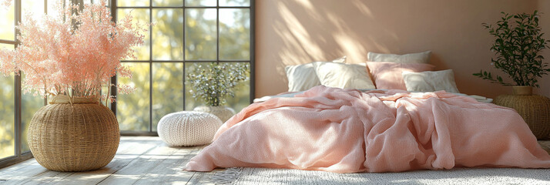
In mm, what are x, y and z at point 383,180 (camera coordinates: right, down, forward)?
(620, 501, 2949)

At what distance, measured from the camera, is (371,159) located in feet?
10.5

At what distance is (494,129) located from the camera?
3.32 meters

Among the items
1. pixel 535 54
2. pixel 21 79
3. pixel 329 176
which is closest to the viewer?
pixel 329 176

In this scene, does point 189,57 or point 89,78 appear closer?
point 89,78

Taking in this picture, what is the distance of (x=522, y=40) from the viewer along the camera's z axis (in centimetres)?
523

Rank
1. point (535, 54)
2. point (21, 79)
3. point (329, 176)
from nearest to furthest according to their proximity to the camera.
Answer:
point (329, 176) < point (21, 79) < point (535, 54)

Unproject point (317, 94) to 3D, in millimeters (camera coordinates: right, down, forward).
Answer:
(321, 14, 3893)

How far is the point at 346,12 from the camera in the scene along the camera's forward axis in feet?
18.8

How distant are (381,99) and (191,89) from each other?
2.66m

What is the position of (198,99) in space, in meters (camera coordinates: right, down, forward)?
(-0.84, 0.07, 5.66)

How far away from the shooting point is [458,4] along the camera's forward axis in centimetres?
567

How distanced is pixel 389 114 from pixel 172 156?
1740 mm

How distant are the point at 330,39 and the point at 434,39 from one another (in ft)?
3.76

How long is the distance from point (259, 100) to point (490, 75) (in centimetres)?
250

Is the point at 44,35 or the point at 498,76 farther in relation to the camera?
the point at 498,76

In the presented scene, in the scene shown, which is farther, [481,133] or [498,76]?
[498,76]

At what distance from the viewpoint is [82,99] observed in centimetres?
340

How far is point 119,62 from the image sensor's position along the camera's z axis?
343 centimetres

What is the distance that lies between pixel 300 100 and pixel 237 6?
7.89ft

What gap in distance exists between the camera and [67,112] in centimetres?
327

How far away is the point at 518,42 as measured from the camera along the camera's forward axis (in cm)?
540

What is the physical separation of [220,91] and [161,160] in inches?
69.5
